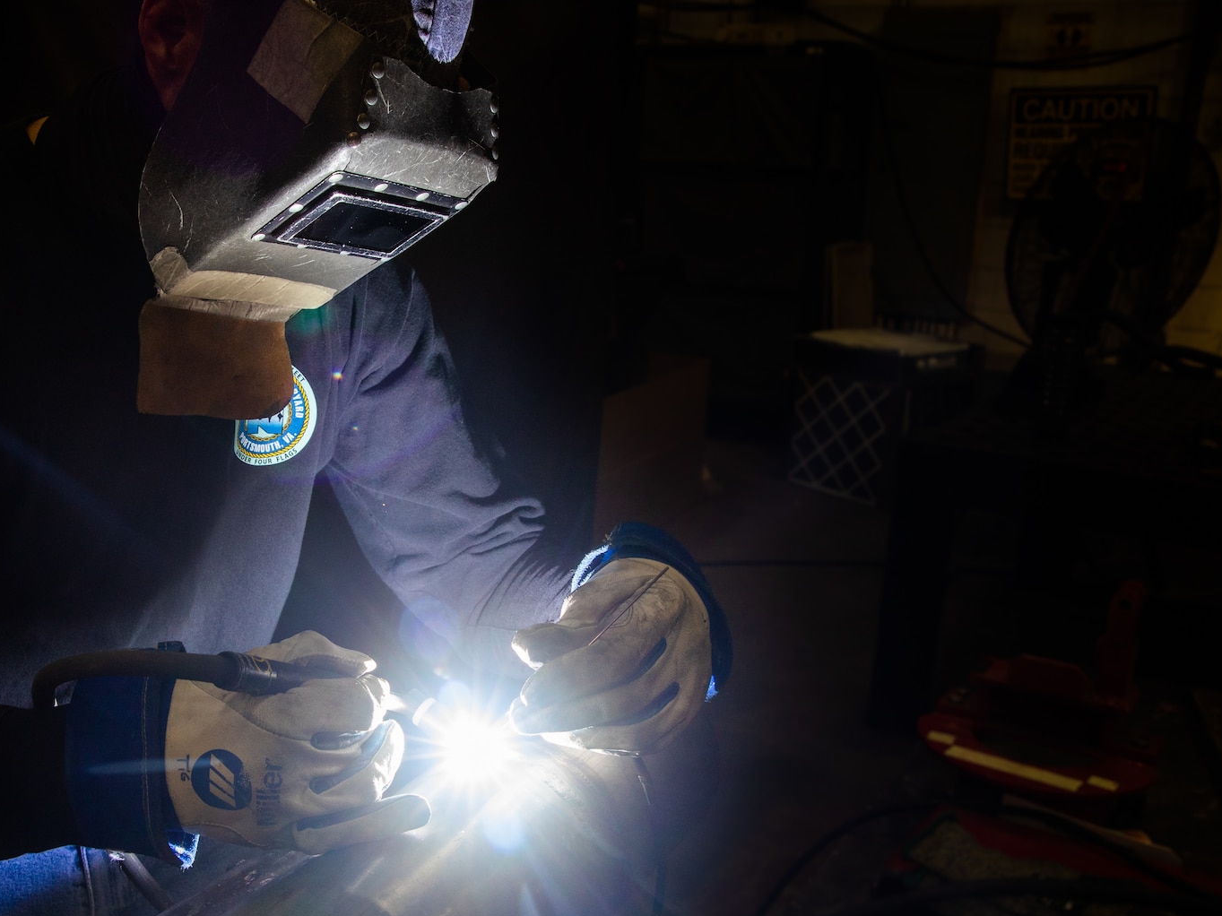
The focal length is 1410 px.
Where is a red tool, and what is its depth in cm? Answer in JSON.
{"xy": [1054, 720], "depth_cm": 193.5}
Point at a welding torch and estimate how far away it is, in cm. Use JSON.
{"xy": [182, 668], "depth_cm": 109.2}
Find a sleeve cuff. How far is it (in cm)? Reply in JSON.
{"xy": [124, 768], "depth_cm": 110.6}
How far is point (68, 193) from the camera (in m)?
1.258
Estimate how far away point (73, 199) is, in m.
1.258
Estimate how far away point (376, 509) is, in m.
1.560
